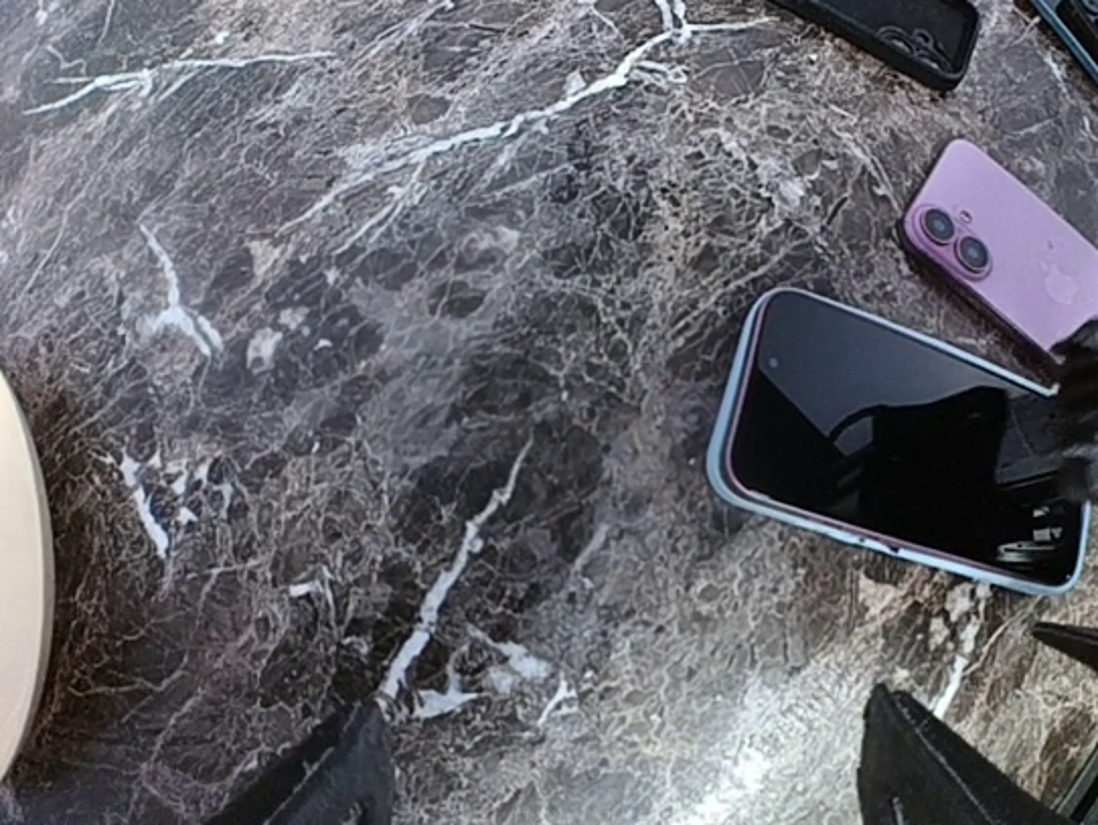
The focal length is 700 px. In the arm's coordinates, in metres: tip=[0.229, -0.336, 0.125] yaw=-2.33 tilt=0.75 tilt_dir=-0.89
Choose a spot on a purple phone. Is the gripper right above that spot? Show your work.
Purple phone: at (977, 226)
Going straight down, the gripper lands at: (583, 670)
Gap right in the image ≈ 0.159 m
Gap up in the image ≈ 0.156 m
Image right, in the arm's axes = (cos(yaw), sin(yaw)) = (cos(-2.33), sin(-2.33)) = (-0.688, -0.725)
Image up, in the arm's axes = (-sin(yaw), cos(yaw)) = (0.725, -0.688)
Move = gap right × image right + gap up × image up = 0.159 × (-0.688, -0.725) + 0.156 × (0.725, -0.688) = (0.004, -0.223) m
New position = tip + move = (0.229, -0.336) + (0.004, -0.223) = (0.233, -0.559) m
Distance to move = √(0.004² + (-0.223)²) = 0.223 m
Lined up (within 0.02 m)? 0.223 ≥ 0.02, so no
